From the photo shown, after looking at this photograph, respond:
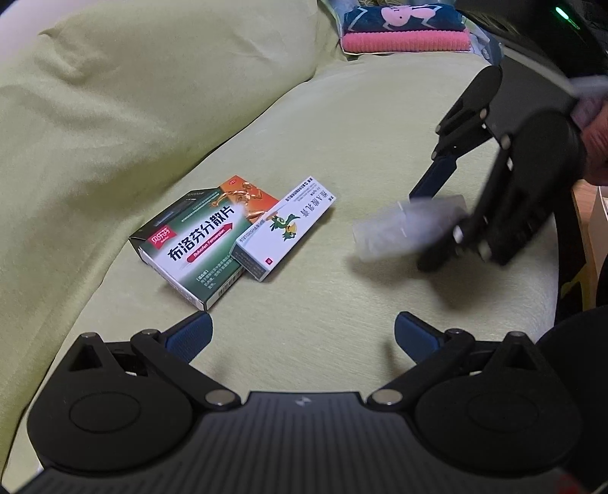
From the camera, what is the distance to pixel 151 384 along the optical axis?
61 millimetres

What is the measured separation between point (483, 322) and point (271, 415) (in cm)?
15.8

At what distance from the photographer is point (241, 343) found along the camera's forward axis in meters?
0.210

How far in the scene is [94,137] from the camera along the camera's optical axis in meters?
0.366

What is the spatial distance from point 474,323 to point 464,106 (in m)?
0.163

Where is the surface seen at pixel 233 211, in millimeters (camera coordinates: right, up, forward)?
(-78, 41, 300)

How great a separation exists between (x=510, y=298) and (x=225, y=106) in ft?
2.156

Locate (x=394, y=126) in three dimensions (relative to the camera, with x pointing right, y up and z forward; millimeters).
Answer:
(139, 192, 401)

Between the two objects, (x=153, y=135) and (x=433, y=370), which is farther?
(x=153, y=135)

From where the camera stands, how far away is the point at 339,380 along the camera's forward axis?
0.164 m

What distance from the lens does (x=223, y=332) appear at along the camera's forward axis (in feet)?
0.739

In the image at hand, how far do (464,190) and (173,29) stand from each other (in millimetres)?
648

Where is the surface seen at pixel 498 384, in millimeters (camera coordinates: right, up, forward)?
(50, -35, 55)

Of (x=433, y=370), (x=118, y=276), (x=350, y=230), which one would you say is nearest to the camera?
(x=433, y=370)

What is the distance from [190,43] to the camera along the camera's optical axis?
0.475 metres

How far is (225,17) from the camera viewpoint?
0.501 meters

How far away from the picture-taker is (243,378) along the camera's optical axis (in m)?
0.187

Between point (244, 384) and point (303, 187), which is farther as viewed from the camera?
point (303, 187)

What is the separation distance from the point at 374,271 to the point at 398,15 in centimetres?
110.9

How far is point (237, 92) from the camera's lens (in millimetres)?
600

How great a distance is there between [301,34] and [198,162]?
586 millimetres

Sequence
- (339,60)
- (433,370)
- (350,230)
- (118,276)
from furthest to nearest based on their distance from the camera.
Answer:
1. (339,60)
2. (118,276)
3. (350,230)
4. (433,370)

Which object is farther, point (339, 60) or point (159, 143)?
point (339, 60)
